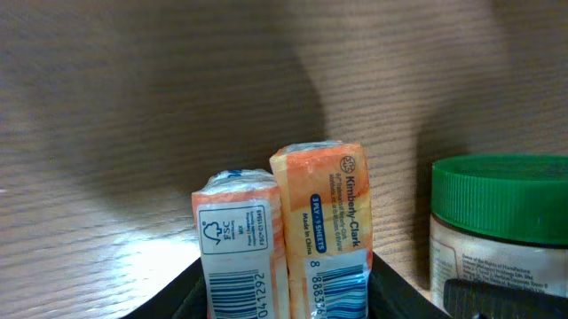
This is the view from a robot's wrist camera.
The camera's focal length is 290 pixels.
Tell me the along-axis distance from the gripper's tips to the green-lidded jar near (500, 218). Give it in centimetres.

1.3

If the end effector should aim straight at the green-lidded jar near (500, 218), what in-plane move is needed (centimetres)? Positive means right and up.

7.9, 0.7

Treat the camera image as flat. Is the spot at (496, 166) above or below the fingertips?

above

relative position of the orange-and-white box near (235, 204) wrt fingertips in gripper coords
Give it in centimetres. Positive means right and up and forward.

-1.1, 3.2, -1.2

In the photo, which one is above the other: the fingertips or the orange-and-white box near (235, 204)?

the orange-and-white box near (235, 204)

